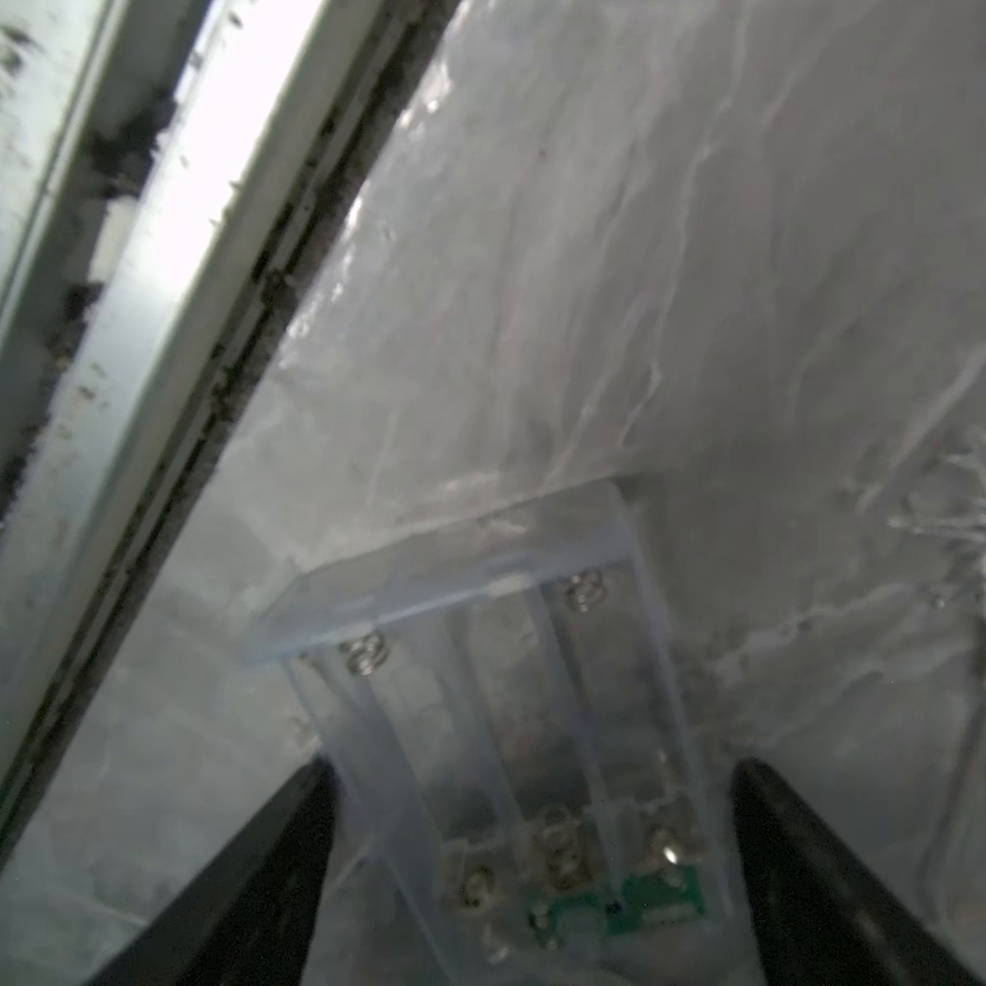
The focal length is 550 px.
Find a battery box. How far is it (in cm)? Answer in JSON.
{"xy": [473, 648], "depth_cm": 8.6}
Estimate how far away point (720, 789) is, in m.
0.096
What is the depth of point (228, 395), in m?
0.079
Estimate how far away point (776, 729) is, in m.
0.093
